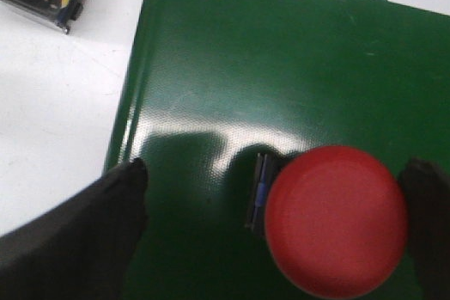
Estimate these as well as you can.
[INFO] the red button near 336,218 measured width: 3.9 cm
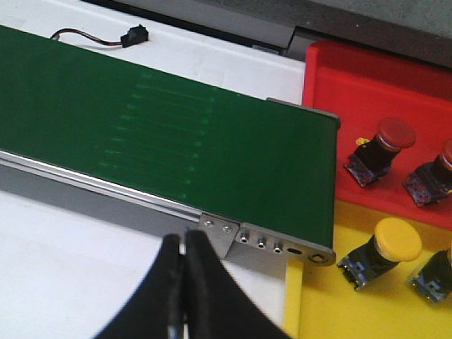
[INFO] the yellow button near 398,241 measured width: 3.6 cm
